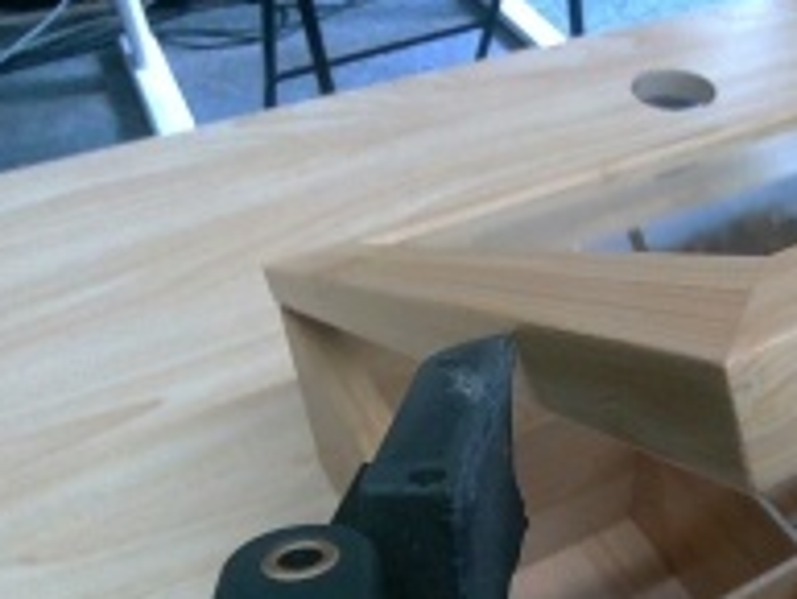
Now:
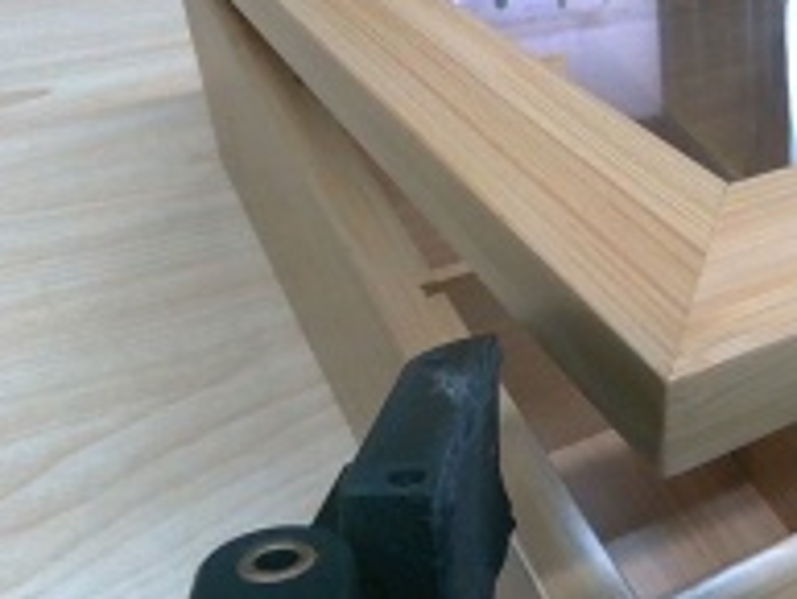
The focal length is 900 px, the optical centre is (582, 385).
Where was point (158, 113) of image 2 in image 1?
[259, 413]
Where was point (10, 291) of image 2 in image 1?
out of view
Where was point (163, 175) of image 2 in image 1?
[271, 481]
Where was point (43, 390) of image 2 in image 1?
out of view
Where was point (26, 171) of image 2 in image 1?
[153, 489]
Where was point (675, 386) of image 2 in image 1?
moved
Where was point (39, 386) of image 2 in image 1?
out of view
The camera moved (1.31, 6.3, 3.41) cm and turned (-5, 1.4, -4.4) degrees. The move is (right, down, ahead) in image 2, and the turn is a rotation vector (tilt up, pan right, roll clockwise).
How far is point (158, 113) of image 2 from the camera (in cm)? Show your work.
Same point in image 1: (259, 413)
Lens distortion: small
Corrected for the turn = (259, 413) rotated by (5, -1.4, 4.4) degrees = (235, 308)
Shift in y = 308 - 113 = 195 px
Pixels from centre = 308 - 385 = -77 px
Depth = (focal length * move down - pixels from centre * move ahead) / shift = (900 * 6.3 - (-77) * 3.41) / 195 = (5670 - (-262.57)) / 195 = 5932.57 / 195 = 30.4 cm
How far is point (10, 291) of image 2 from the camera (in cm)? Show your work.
Same point in image 1: out of view, so can't triangulate
Depth by eye: about 24.3 cm
